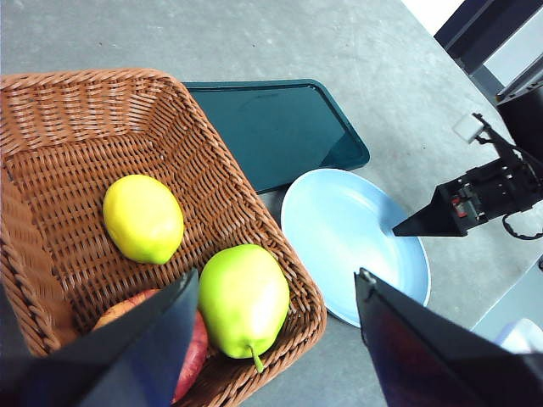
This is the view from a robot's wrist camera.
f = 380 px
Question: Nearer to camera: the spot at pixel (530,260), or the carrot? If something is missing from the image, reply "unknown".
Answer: unknown

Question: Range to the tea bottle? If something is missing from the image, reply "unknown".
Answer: unknown

